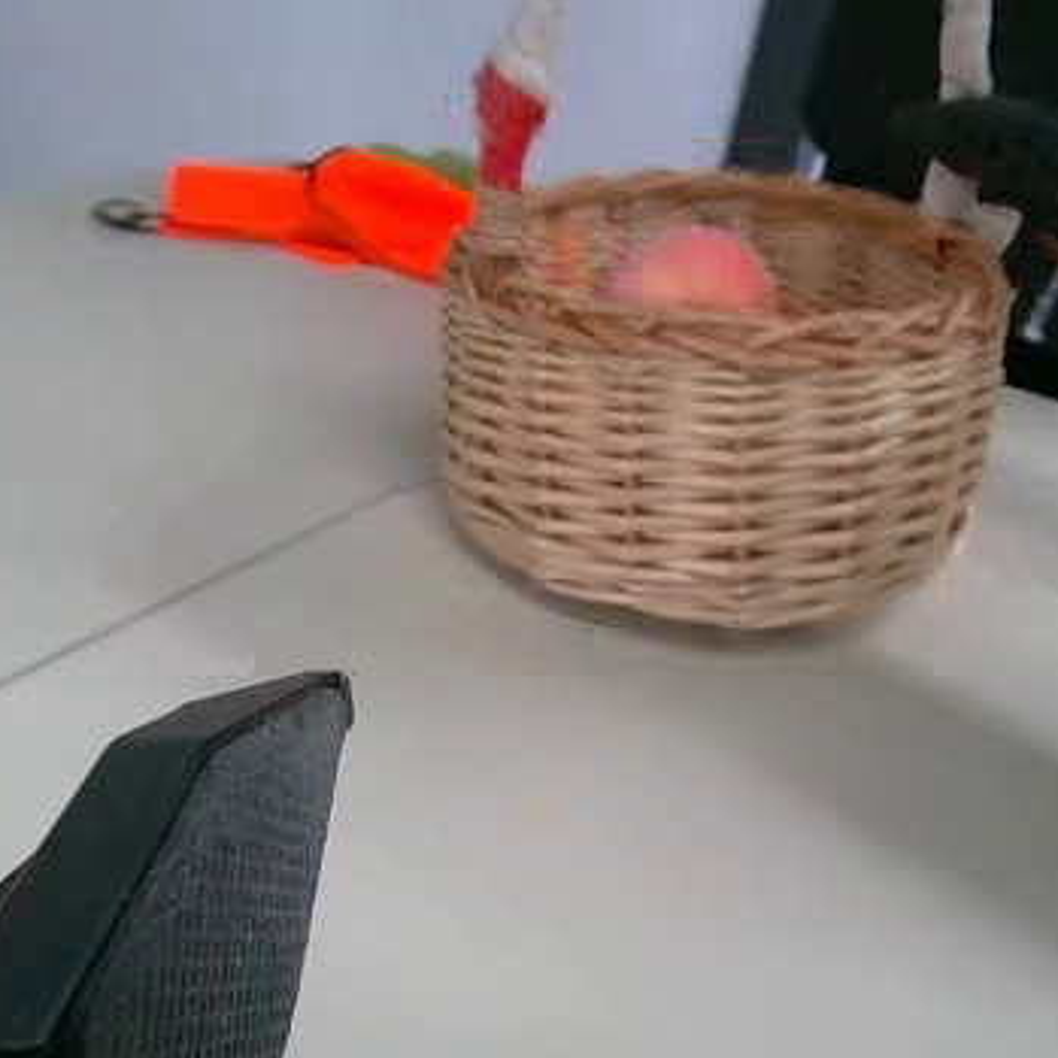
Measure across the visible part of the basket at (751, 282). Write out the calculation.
True size ~ 17.8 cm
Edge pixels: (471, 232), (1005, 329)
Size in pixels = sqrt((1005 - 471)**2 + (329 - 232)**2) = 543 px
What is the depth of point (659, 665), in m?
0.368
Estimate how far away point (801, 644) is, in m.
0.395
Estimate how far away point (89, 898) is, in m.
0.064
